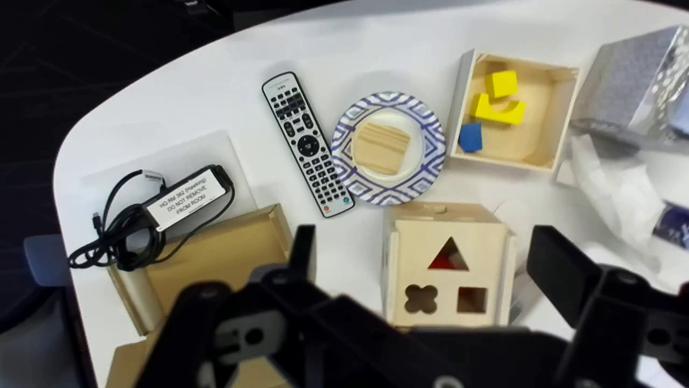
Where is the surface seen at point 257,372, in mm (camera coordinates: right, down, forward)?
(-116, 225, 505)

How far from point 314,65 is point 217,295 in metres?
0.48

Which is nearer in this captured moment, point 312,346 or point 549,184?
point 312,346

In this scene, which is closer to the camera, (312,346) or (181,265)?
(312,346)

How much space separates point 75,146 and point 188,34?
0.80 metres

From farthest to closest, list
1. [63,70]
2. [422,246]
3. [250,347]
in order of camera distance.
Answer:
[63,70] > [422,246] > [250,347]

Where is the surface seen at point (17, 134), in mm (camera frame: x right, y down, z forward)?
(-1088, -201, 1302)

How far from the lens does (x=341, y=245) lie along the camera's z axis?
60.1 cm

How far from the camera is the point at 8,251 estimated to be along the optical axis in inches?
54.84

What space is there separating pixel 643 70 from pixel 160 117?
1.998 ft

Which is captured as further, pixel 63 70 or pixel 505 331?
pixel 63 70

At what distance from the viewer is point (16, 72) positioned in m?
1.25

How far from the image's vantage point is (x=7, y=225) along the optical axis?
1.38m

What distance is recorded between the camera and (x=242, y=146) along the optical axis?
0.57 m

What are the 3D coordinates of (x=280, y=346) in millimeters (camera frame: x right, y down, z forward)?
(-20, 44, 116)

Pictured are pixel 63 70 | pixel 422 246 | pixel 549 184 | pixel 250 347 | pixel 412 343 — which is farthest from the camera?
pixel 63 70

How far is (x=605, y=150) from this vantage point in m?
0.56

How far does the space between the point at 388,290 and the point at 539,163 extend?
27.7cm

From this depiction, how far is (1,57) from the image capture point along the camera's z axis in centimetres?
124.1

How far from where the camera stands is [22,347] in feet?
2.38

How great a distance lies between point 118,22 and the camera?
1.22m

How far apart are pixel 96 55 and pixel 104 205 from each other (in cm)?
90.6

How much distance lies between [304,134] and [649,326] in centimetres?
48.3
